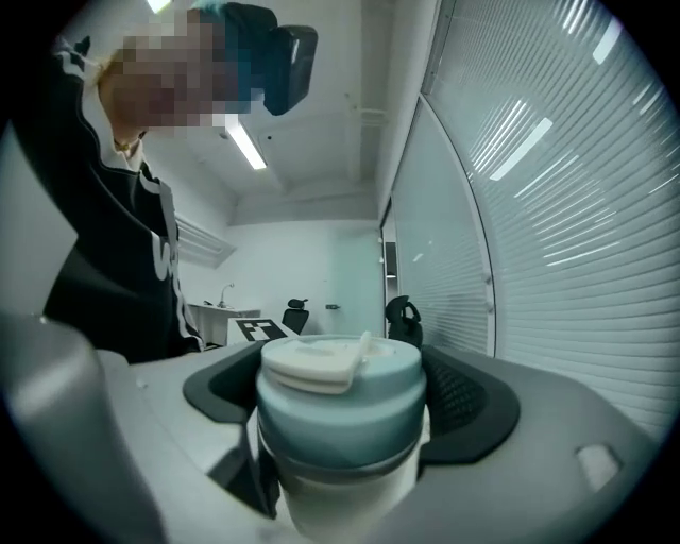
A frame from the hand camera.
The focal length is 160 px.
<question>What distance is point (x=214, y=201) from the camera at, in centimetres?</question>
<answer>I'd estimate 244.9 centimetres.</answer>
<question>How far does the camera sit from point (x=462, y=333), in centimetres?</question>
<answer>It's roughly 57.3 centimetres from the lens.</answer>
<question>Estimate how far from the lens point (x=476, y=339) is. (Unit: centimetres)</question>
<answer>Roughly 48.0 centimetres from the viewpoint.</answer>
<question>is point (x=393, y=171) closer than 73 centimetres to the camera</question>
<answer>no</answer>
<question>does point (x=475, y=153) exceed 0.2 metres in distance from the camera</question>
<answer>yes</answer>
